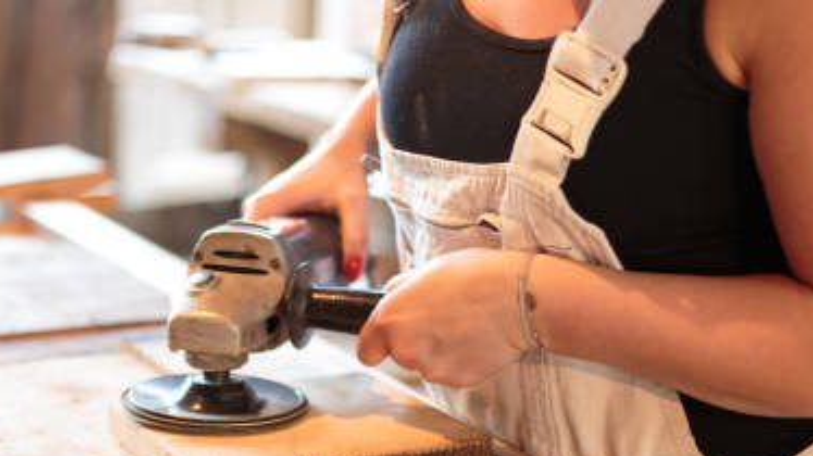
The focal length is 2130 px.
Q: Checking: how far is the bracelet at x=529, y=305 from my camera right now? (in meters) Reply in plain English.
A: Along the camera's viewing axis, the bracelet at x=529, y=305 is 1.349 m out.
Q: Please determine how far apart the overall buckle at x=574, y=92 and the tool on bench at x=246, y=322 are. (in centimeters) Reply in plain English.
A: The real-world distance between the overall buckle at x=574, y=92 and the tool on bench at x=246, y=322 is approximately 26.2 cm.
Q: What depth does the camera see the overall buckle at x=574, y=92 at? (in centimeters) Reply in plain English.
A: From where the picture was taken, the overall buckle at x=574, y=92 is about 131.6 cm away.
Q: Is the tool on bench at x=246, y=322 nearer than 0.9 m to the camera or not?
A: No.
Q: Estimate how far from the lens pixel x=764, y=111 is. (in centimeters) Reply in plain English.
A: Measured from the camera, pixel x=764, y=111 is 126.2 cm away.
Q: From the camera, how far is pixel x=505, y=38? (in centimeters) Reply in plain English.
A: The camera is separated from pixel x=505, y=38 by 138.2 cm.
